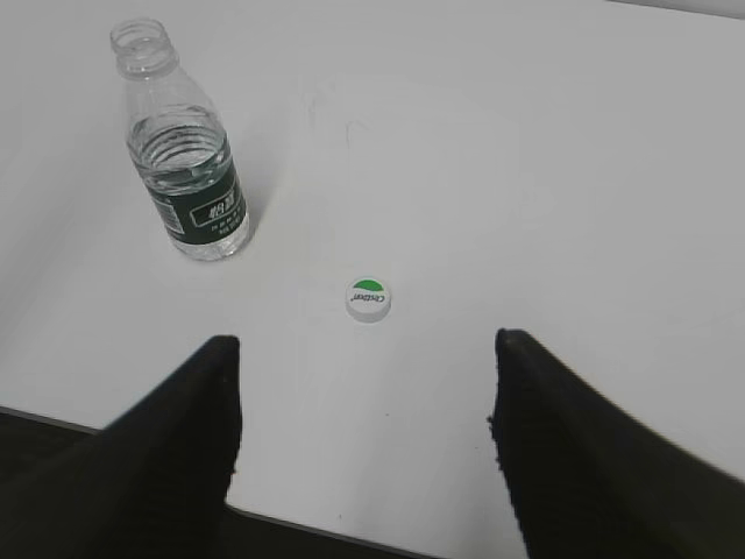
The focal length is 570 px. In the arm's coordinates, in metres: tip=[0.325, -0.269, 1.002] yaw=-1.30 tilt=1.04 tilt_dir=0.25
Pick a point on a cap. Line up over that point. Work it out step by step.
Cap: at (368, 298)
Spot straight below the gripper: (352, 552)
Gap right in the picture ≈ 0.009 m
Gap up in the picture ≈ 0.153 m
Picture right, in the arm's axes = (cos(yaw), sin(yaw)) = (cos(-1.30), sin(-1.30)) = (0.267, -0.964)
Picture up, in the arm's axes = (-sin(yaw), cos(yaw)) = (0.964, 0.267)
Move = gap right · picture right + gap up · picture up = 0.009 · (0.267, -0.964) + 0.153 · (0.964, 0.267) = (0.150, 0.032) m
Target = tip + move = (0.325, -0.269) + (0.150, 0.032) = (0.475, -0.237) m
Length of the move = √(0.150² + 0.032²) = 0.153 m
Already lined up (within 0.02 m)? 0.153 ≥ 0.02, so no
